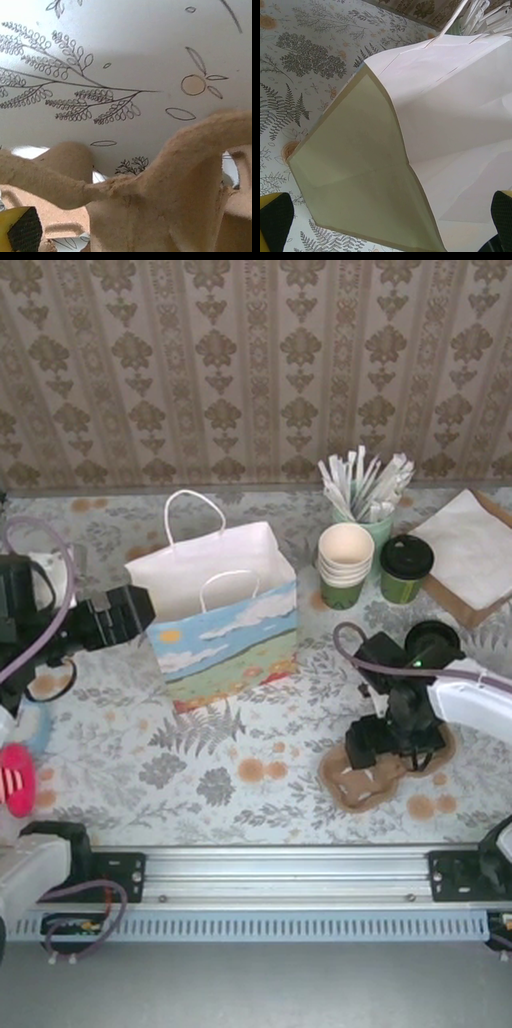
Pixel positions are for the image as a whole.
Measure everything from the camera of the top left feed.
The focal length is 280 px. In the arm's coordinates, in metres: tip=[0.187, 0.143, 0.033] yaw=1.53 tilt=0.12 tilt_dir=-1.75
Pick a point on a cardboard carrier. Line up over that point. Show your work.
Cardboard carrier: at (144, 191)
Spot straight below the gripper: (150, 218)
Offset right in the image ≈ -0.001 m
Offset up in the image ≈ 0.011 m
Image right, in the arm's axes = (cos(yaw), sin(yaw)) = (cos(1.53), sin(1.53)) = (0.041, 0.999)
Image up, in the arm's axes = (-sin(yaw), cos(yaw)) = (-0.999, 0.041)
Move = offset right × image right + offset up × image up = -0.001 × (0.041, 0.999) + 0.011 × (-0.999, 0.041) = (-0.011, -0.001) m
New position = tip + move = (0.187, 0.143) + (-0.011, -0.001) = (0.176, 0.142) m
Length of the move = √((-0.011)² + (-0.001)²) = 0.011 m
Lined up before moving (within 0.02 m)? 0.011 < 0.02, so yes
